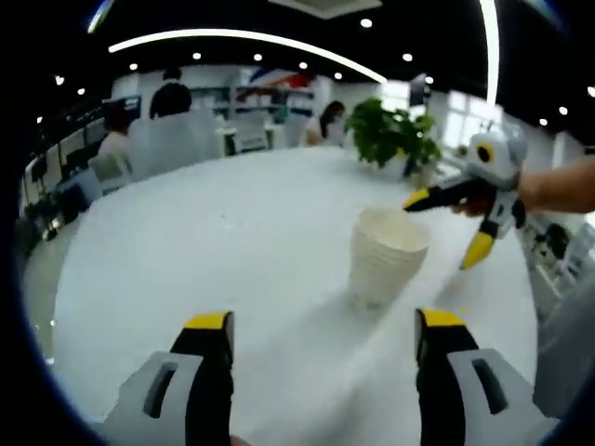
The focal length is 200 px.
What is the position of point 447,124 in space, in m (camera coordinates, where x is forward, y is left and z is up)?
(3.934, -3.497, 2.806)

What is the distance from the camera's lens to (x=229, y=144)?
2.34 metres

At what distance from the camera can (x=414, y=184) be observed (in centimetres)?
68.6

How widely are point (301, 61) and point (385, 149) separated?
6.12 metres

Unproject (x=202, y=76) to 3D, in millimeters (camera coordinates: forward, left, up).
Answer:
(3029, 2724, 3584)

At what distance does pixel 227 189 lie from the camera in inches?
19.77

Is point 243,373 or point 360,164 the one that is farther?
point 360,164

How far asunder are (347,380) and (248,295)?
151 millimetres

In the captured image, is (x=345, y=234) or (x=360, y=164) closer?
(x=345, y=234)

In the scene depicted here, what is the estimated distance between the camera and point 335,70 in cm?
510.0

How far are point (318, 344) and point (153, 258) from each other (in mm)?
291

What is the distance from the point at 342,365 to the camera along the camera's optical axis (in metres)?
0.16

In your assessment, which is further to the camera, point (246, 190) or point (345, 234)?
point (246, 190)

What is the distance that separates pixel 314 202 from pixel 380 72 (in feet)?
20.42

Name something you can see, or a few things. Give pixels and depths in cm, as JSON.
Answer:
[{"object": "potted green plant", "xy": [392, 137], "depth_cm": 57.5}, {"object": "white table", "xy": [223, 242], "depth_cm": 30.8}]

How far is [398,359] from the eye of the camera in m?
0.16

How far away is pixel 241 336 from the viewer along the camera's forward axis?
175 mm

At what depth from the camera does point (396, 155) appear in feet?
2.09
